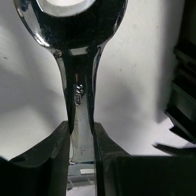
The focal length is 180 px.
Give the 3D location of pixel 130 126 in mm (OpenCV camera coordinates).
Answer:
(55, 47, 314)

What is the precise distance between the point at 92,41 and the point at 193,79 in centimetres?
18.8

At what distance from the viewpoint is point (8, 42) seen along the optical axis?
0.118 metres

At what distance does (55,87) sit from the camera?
164mm

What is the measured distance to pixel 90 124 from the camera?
0.464ft

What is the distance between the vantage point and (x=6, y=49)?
0.119 metres

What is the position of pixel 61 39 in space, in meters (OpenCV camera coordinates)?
(-0.017, -0.027, 0.084)

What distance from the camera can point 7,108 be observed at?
5.88 inches

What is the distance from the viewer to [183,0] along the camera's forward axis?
7.27 inches

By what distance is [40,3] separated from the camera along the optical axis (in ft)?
0.249

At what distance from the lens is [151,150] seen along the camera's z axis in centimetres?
50.2

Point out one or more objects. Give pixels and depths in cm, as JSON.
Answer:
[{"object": "wrench", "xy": [76, 51], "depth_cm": 9.0}]

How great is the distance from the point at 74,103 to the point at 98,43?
47 mm

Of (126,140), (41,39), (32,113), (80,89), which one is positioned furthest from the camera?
(126,140)

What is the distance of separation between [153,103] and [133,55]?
131 mm

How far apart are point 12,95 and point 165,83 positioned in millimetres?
219

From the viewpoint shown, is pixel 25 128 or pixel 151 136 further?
pixel 151 136

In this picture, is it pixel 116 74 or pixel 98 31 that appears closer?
pixel 98 31
